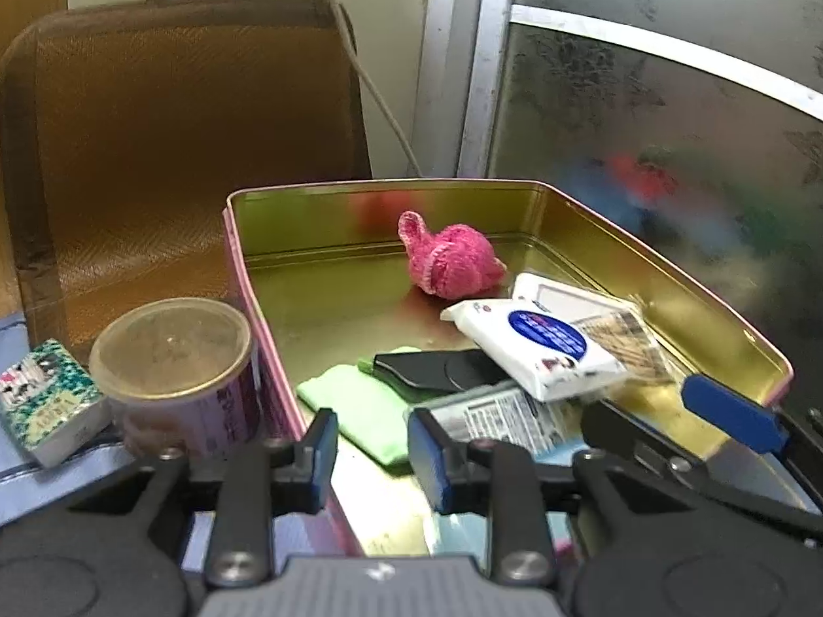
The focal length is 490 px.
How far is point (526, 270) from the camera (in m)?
0.436
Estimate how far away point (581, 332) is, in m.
0.309
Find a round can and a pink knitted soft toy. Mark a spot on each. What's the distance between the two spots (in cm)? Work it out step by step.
Round can: pixel (170, 366), depth ≈ 21.6 cm
Pink knitted soft toy: pixel (453, 263), depth ≈ 34.9 cm
Difference across the image ≈ 16.5 cm
Depth difference = 34.9 − 21.6 = 13.3 cm
Straight-line distance = √(difference across the image² + depth difference²) = √(16.5² + 13.3²) = 21.2 cm
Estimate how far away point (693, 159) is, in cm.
39.0
